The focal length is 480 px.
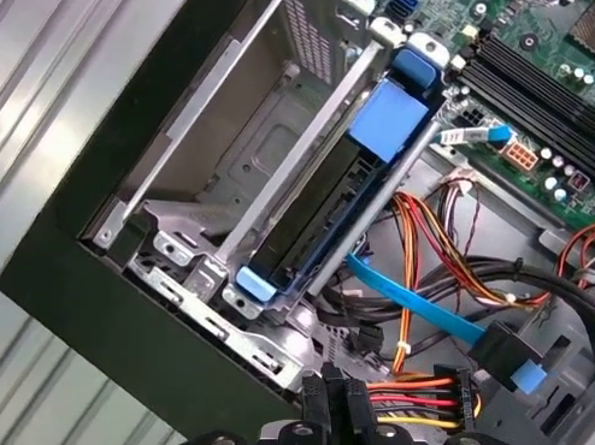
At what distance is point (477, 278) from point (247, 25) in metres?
0.18

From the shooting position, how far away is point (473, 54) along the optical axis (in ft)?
1.00

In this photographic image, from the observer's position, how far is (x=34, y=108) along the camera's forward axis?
14.26 inches

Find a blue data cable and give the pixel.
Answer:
(423,312)

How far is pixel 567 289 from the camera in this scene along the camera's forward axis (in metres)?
0.25

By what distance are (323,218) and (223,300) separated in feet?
0.17

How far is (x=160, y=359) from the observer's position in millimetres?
179

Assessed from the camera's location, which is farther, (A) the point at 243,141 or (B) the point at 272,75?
(A) the point at 243,141

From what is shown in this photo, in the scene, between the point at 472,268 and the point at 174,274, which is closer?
the point at 174,274

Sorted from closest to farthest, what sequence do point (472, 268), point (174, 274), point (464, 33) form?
point (174, 274) → point (472, 268) → point (464, 33)

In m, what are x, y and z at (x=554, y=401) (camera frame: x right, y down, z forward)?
(0.174, 0.121, 0.318)

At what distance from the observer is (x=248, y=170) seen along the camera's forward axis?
342mm

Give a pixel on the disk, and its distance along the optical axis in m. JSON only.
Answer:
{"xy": [314, 220], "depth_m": 0.190}

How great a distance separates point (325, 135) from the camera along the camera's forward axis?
0.19m

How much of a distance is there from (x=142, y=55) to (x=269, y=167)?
0.422ft

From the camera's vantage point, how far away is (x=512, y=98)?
1.004 feet

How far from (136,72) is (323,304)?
0.17m

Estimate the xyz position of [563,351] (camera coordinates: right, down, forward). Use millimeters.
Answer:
(154, 75, 272)

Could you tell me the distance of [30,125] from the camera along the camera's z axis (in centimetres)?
36.3
